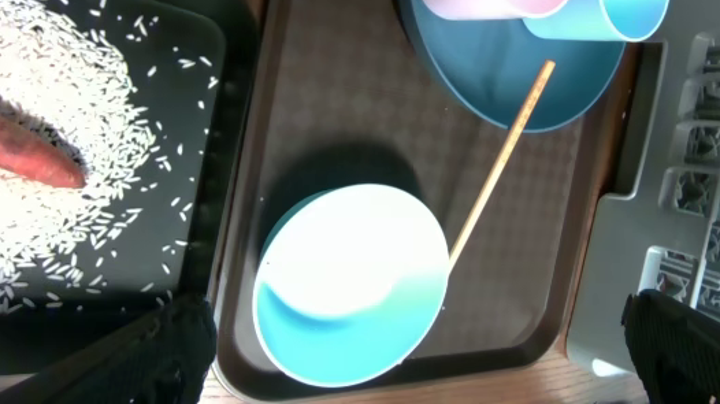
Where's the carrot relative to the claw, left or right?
left
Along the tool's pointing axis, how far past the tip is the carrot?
10.1 cm
